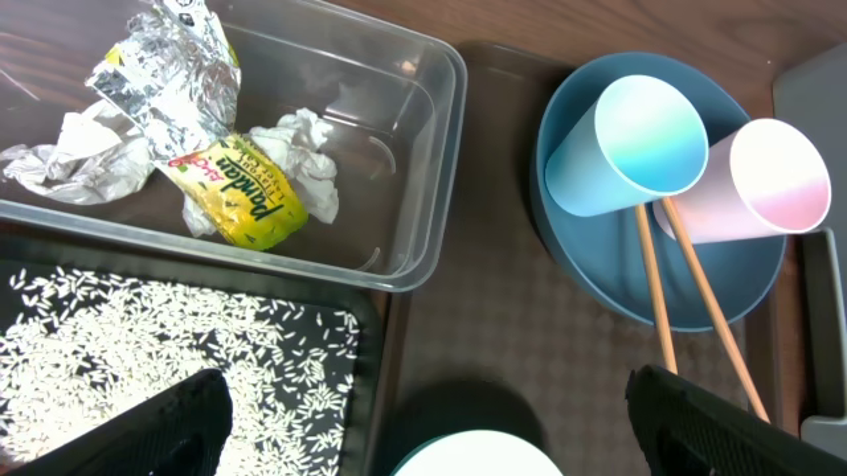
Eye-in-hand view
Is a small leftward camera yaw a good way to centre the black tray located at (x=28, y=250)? Yes
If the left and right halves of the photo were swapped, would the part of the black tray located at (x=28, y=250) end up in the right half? Yes
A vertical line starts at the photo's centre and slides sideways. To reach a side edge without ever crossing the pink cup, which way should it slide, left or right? Left
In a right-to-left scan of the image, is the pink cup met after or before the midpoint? Before
